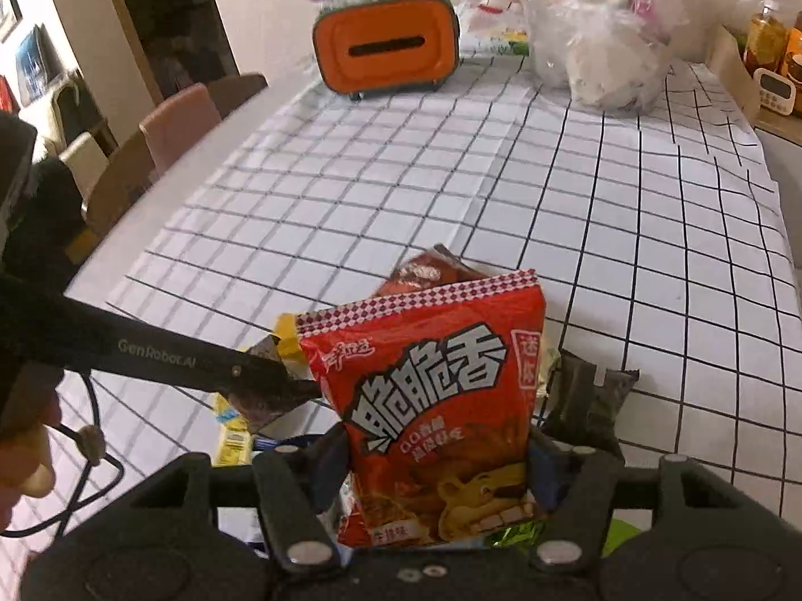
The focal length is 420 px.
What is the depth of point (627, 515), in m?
0.21
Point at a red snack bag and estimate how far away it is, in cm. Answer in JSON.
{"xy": [427, 378], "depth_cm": 12.9}
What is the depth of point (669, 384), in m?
0.26
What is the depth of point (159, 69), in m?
2.24
